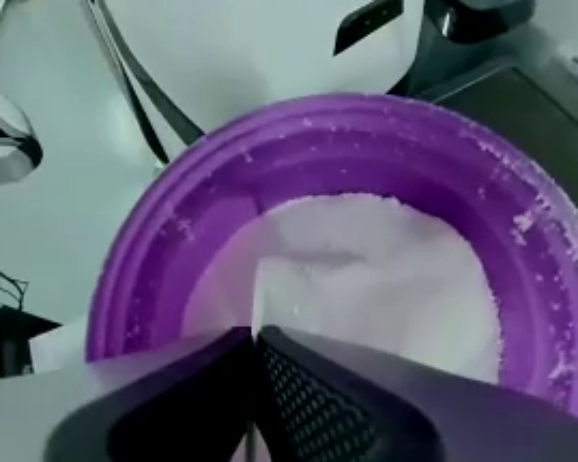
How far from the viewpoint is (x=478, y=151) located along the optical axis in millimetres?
115

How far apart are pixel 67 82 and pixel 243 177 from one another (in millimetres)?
2325

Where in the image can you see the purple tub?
(153, 241)

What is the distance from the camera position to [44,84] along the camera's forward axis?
5.688 feet

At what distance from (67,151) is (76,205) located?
380mm

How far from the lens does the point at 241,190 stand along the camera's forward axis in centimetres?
14.9

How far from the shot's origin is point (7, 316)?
281 millimetres

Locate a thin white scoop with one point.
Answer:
(278, 269)

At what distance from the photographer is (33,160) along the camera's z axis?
182 mm

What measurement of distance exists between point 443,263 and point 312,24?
31.6 cm

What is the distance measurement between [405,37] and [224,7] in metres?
0.357

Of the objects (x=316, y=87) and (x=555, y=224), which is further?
(x=316, y=87)

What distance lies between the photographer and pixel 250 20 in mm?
290

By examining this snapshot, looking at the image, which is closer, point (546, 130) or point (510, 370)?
point (510, 370)

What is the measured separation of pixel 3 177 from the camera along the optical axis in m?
0.176

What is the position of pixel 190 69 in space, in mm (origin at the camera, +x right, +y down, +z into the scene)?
(-125, -202, 364)

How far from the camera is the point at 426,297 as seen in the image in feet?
0.492

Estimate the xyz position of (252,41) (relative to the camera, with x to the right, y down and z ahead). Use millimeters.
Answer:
(-38, -205, 312)

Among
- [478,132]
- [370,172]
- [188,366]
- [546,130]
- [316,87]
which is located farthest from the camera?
[316,87]
